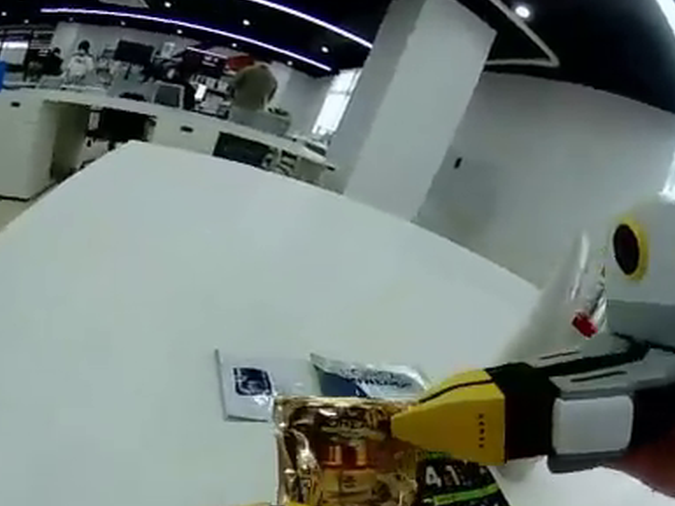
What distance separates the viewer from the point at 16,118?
1.504m

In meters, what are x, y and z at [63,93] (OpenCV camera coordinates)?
(-1.611, -1.138, 1.723)

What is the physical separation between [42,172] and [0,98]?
25.55 inches

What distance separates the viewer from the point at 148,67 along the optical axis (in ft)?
12.566

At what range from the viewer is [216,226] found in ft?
1.449

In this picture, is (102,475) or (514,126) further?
(514,126)

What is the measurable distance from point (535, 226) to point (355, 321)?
8.716 ft

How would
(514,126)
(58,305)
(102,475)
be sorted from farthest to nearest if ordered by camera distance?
(514,126) > (58,305) > (102,475)

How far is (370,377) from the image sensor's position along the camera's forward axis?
0.271 meters

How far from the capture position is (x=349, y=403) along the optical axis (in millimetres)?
139

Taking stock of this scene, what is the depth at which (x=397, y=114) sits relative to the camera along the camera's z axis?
2.549 metres

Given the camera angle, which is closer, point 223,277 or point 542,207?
point 223,277

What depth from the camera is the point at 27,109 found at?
1521mm

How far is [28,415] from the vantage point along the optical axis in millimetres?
115

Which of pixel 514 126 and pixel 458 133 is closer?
pixel 514 126

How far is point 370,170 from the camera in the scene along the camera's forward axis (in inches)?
104.89

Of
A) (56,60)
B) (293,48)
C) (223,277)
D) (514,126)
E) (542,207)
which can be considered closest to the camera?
(223,277)

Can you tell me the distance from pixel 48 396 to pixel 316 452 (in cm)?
13.6

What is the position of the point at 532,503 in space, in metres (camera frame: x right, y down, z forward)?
(0.165, 0.179, 0.212)

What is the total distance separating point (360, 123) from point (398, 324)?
2553 millimetres

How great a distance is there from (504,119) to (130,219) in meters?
3.413

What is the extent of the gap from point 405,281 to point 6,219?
2194 mm

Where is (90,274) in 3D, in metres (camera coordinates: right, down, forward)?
(-0.189, 0.008, 0.241)
